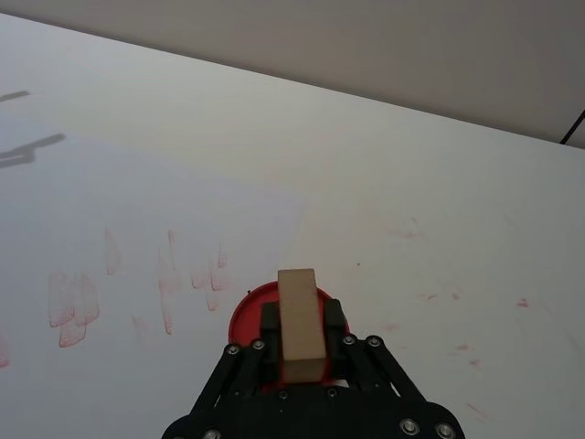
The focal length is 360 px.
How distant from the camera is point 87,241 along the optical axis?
22.8 cm

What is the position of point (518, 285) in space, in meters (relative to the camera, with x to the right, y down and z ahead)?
(0.154, 0.045, 0.245)

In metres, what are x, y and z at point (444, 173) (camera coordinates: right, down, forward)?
(0.133, -0.041, 0.318)

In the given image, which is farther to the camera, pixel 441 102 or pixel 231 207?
pixel 441 102

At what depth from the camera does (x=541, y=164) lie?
0.346 metres

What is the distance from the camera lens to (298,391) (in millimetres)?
111

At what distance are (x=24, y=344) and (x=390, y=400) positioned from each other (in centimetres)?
18.4

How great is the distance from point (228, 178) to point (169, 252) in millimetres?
80

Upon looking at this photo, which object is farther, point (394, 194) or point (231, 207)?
point (394, 194)

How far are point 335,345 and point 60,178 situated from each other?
0.236 metres

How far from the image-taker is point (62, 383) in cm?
17.2

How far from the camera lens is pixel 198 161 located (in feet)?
0.959

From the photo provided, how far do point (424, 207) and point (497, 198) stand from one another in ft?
0.235

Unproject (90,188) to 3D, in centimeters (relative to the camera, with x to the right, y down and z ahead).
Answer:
(-14.8, -2.2, 26.0)

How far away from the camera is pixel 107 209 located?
0.248 meters

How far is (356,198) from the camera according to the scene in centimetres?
28.3

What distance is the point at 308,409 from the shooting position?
104mm

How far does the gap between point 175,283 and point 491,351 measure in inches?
7.51

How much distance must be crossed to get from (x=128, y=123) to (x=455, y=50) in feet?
1.041

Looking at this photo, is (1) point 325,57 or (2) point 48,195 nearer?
(2) point 48,195

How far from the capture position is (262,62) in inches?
16.01

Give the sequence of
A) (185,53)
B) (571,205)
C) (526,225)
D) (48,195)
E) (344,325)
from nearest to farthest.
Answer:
1. (344,325)
2. (48,195)
3. (526,225)
4. (571,205)
5. (185,53)

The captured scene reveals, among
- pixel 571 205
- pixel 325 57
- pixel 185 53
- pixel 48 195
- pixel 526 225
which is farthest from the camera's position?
pixel 185 53
